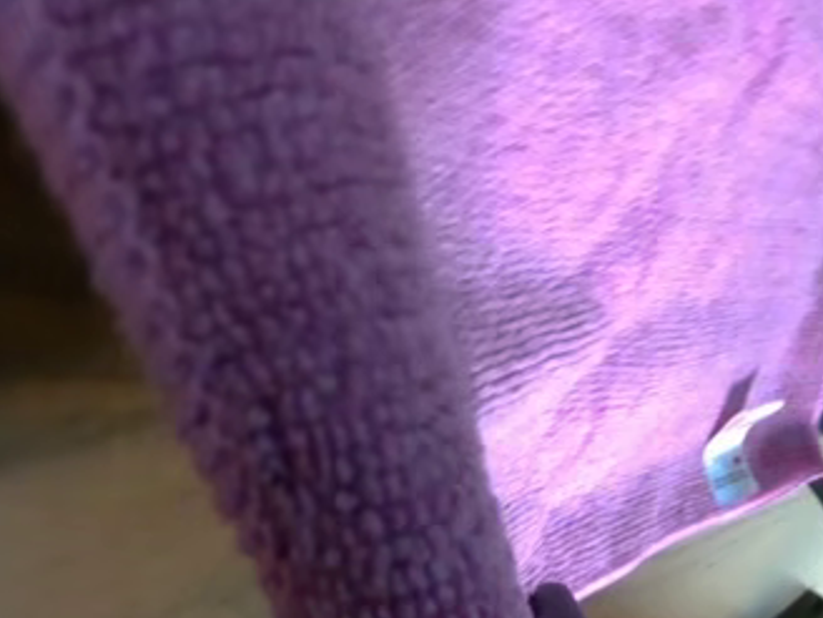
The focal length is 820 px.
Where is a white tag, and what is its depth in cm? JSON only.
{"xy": [733, 483], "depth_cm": 26.0}
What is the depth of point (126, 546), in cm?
10.6
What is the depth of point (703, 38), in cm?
15.0
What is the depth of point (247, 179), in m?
0.07
